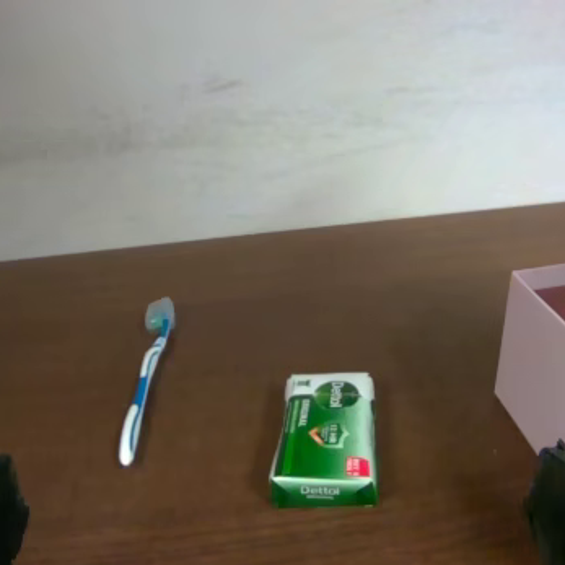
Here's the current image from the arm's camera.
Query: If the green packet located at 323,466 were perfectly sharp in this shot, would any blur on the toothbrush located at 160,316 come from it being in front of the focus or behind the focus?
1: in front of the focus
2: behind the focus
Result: 2
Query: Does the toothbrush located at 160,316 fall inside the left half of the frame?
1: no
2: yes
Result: 2
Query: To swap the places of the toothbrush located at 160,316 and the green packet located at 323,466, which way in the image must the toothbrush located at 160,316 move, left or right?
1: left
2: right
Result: 2
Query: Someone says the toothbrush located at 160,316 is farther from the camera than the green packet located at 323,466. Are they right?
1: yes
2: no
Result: 1
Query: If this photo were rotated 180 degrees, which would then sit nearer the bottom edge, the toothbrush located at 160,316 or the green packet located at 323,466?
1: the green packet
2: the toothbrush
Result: 2
